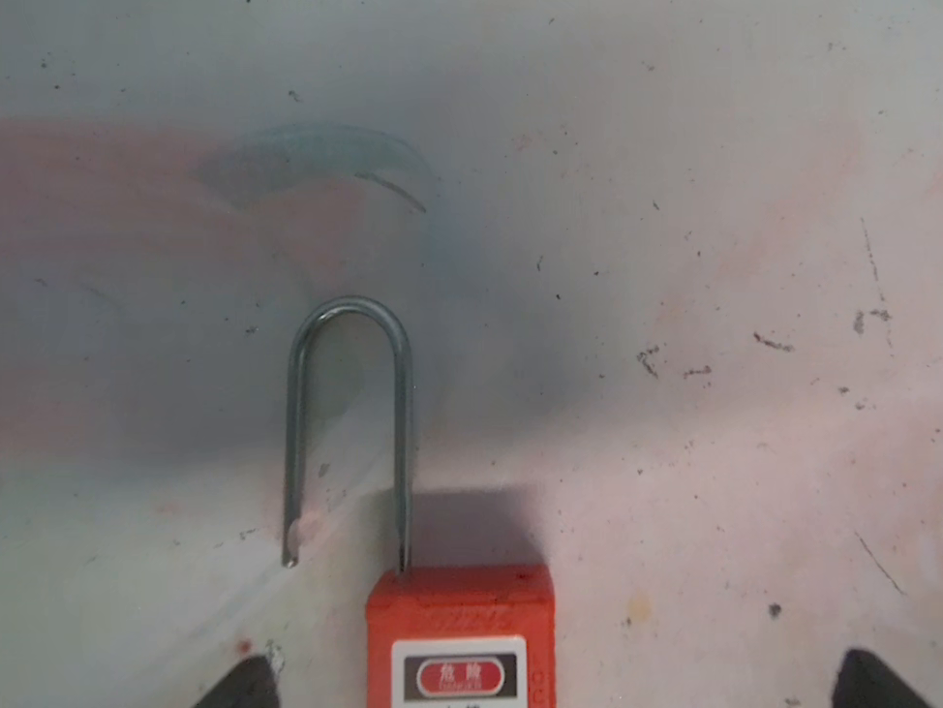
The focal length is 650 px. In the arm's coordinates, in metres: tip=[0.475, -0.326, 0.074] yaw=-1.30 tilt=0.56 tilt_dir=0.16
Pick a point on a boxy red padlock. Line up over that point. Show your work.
Boxy red padlock: at (460, 700)
Where the gripper would land: (529, 586)
Error right in the picture: about -0.014 m
Error up in the picture: about -0.021 m
Picture right, in the arm's axes = (cos(yaw), sin(yaw)) = (cos(-1.30), sin(-1.30)) = (0.267, -0.964)
Picture up, in the arm's axes = (-sin(yaw), cos(yaw)) = (0.964, 0.267)
Move = error right * picture right + error up * picture up = -0.014 * (0.267, -0.964) + (-0.021) * (0.964, 0.267) = (-0.024, 0.008) m
New position = tip + move = (0.475, -0.326) + (-0.024, 0.008) = (0.451, -0.318) m
Length of the move = sqrt((-0.024)^2 + 0.008^2) = 0.025 m
Lined up before moving (within 0.02 m)? 0.025 >= 0.02, so no
